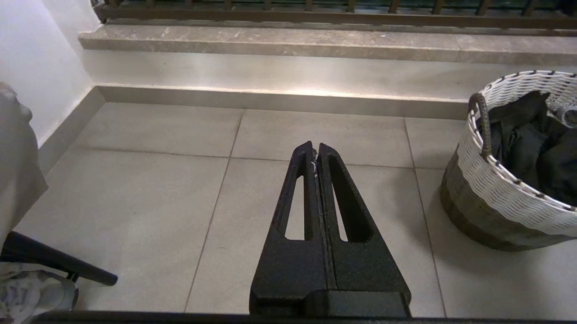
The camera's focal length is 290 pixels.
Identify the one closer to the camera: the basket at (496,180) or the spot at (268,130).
The basket at (496,180)
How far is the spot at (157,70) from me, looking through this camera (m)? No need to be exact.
About 1.05m
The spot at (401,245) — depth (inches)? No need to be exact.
About 31in
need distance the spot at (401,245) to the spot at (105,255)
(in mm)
About 781mm
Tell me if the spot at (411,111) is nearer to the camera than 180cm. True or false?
True
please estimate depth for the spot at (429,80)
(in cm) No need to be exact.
About 97cm
